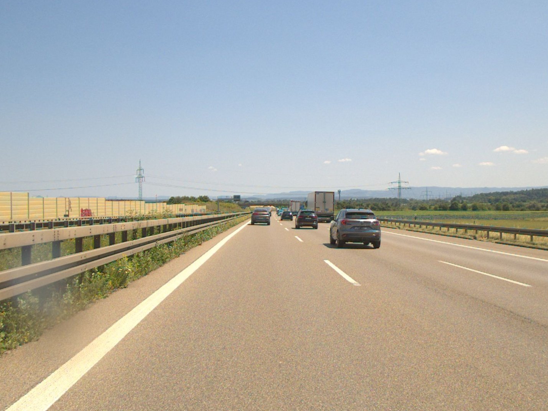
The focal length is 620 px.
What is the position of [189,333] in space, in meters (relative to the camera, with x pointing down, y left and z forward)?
(1.50, 1.03, 7.59)

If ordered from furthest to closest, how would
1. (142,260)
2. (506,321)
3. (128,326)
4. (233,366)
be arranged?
(142,260) → (506,321) → (128,326) → (233,366)

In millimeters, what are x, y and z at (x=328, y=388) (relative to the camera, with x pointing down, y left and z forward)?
(1536, -479, 5461)

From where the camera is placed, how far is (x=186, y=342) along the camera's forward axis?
23.5 feet

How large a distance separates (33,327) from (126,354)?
1497mm

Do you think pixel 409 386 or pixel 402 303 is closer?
pixel 409 386

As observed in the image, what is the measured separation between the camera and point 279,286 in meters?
12.4

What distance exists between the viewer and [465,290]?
1204cm

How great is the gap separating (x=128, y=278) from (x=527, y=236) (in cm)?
2574

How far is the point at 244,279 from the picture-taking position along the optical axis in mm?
13631

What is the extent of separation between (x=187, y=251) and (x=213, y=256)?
2085 millimetres

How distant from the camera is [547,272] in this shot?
52.3 feet

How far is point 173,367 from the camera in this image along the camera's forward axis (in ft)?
19.7

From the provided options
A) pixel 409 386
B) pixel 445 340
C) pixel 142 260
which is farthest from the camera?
pixel 142 260

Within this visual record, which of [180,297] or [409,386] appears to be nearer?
[409,386]

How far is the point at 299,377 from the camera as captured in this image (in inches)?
223

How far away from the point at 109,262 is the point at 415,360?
7.42m

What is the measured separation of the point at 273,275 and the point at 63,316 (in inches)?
264

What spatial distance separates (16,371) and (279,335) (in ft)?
10.1

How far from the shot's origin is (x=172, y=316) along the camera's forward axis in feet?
29.0

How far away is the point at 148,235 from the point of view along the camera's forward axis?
1930 cm

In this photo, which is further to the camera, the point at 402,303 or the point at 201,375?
the point at 402,303

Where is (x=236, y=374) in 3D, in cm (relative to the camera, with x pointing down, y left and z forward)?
(151, 35, 581)
